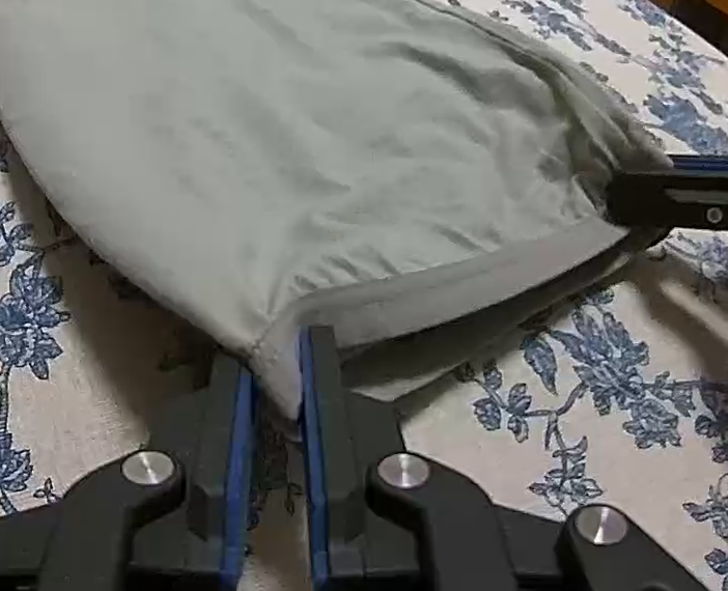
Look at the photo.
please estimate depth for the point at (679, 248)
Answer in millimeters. Roughly 217 millimeters from the viewpoint.
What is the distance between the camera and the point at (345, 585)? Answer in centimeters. I'd say 7.0 centimeters.
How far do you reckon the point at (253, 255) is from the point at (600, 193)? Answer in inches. approx 4.6 inches
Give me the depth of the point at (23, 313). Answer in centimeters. 14.6 centimeters from the camera.
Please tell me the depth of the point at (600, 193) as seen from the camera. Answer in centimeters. Roughly 20.2 centimeters.
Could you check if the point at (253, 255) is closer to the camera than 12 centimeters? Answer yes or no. No
